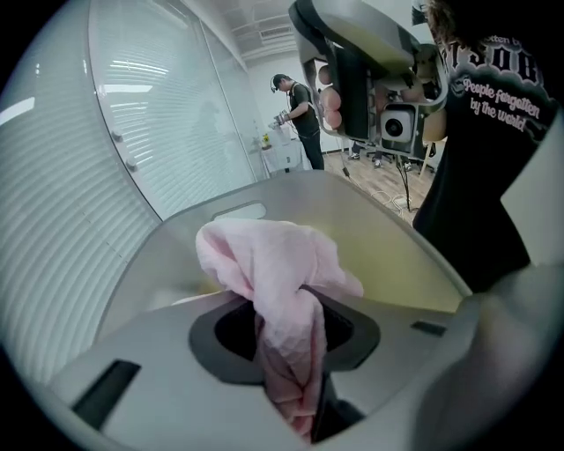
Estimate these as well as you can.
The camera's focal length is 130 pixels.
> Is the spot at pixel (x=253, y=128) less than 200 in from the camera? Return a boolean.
True
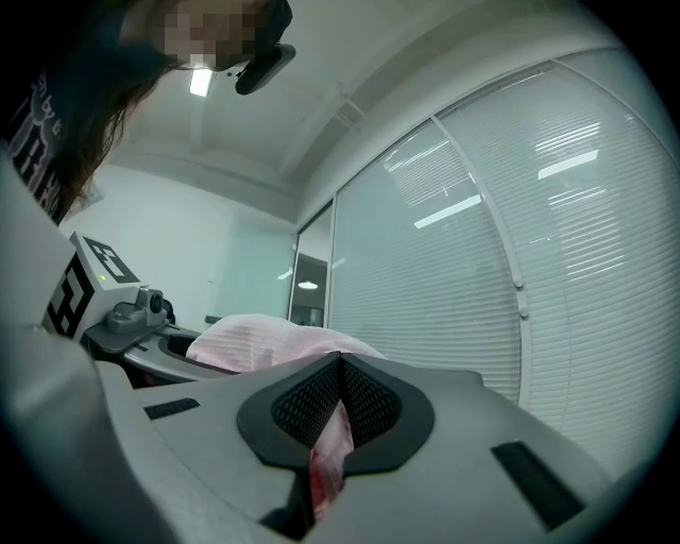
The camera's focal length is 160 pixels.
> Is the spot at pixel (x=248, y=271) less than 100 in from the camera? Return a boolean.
True
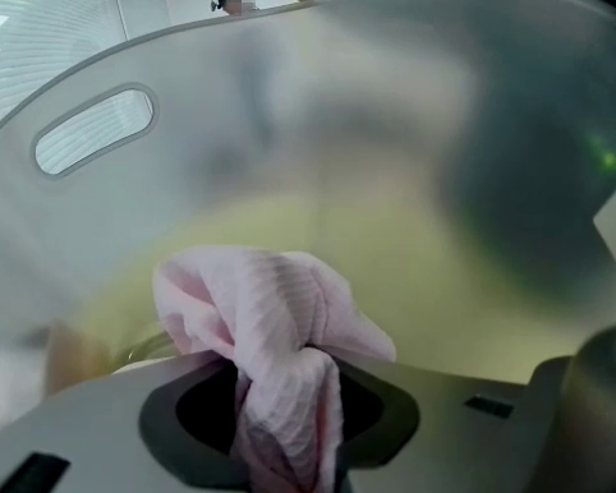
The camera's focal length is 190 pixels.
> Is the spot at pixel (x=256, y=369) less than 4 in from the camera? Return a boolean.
True
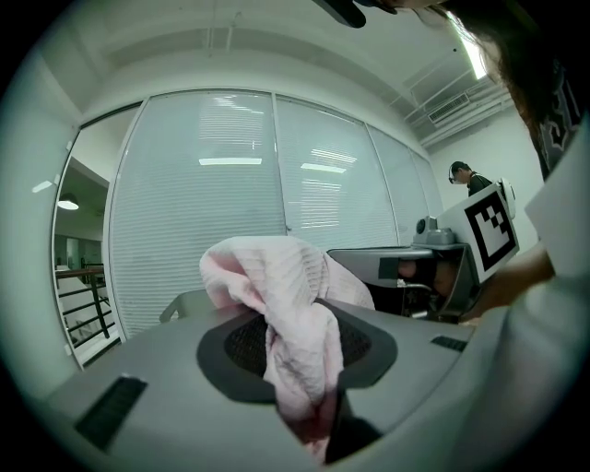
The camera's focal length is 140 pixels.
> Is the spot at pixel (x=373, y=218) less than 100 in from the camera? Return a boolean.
True
